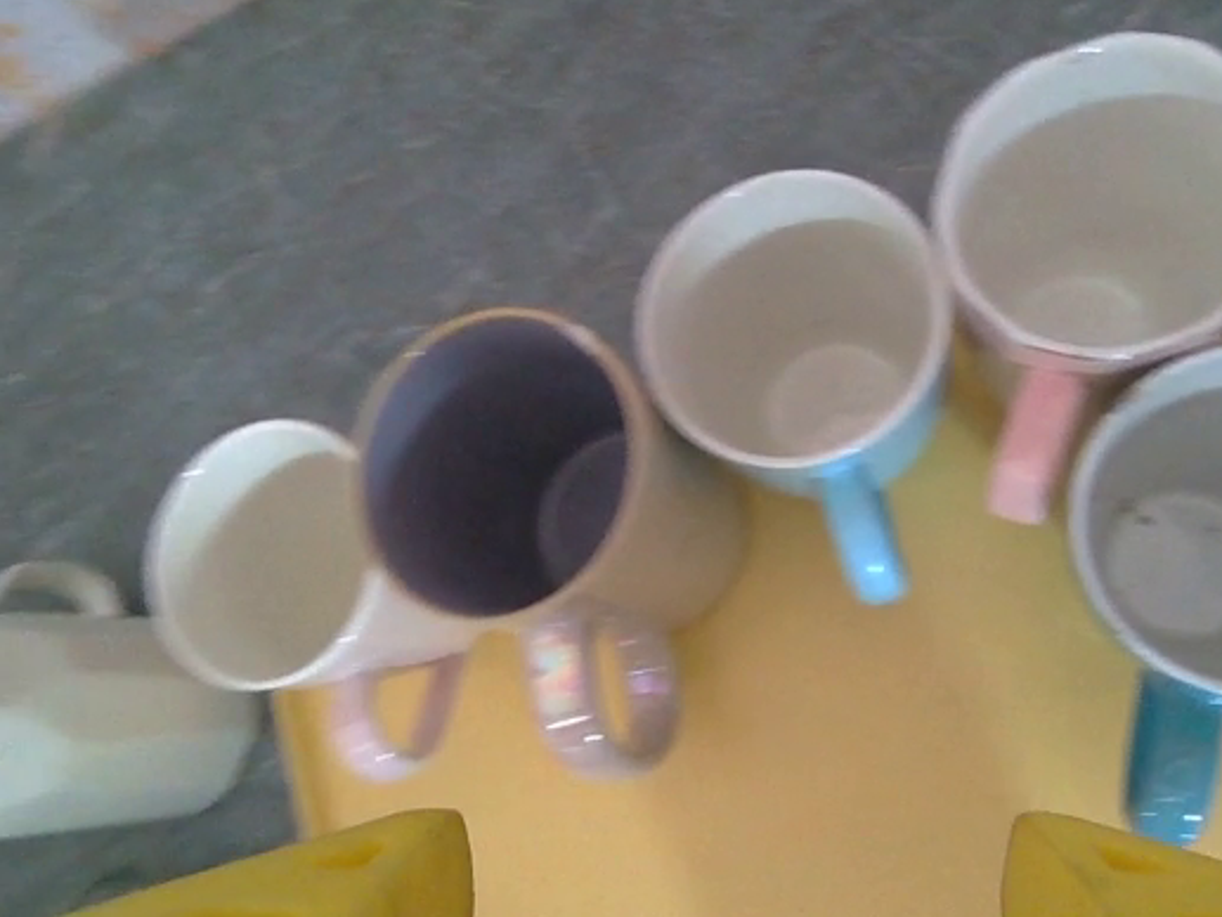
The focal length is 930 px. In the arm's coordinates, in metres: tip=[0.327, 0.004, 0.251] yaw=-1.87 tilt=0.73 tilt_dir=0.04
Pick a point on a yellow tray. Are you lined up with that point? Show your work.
Yellow tray: pixel (871, 894)
Going straight down, the gripper lands at: (939, 758)
Offset right in the picture ≈ -0.025 m
Offset up in the picture ≈ -0.044 m
Picture right, in the arm's axes = (cos(yaw), sin(yaw)) = (cos(-1.87), sin(-1.87)) = (-0.295, -0.956)
Picture up, in the arm's axes = (-sin(yaw), cos(yaw)) = (0.956, -0.295)
Move = offset right × picture right + offset up × picture up = -0.025 × (-0.295, -0.956) + (-0.044) × (0.956, -0.295) = (-0.035, 0.037) m
Goal = tip + move = (0.327, 0.004) + (-0.035, 0.037) = (0.292, 0.041) m
Distance to move = √((-0.035)² + 0.037²) = 0.051 m
Lined up (within 0.02 m)? 0.051 ≥ 0.02, so no
